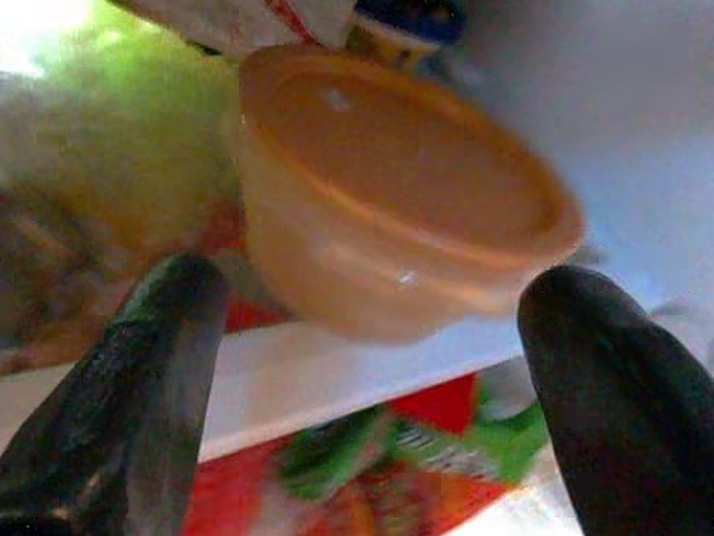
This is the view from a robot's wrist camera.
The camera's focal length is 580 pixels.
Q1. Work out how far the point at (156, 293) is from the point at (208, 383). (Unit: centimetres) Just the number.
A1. 1.7

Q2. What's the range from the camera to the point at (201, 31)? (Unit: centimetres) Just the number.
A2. 31.0

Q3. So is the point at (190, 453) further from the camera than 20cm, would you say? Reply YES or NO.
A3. NO

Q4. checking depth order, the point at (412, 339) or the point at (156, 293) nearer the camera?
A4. point at (156, 293)

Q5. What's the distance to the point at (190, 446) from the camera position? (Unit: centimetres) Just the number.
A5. 7.8

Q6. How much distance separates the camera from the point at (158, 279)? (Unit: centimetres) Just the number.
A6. 8.7

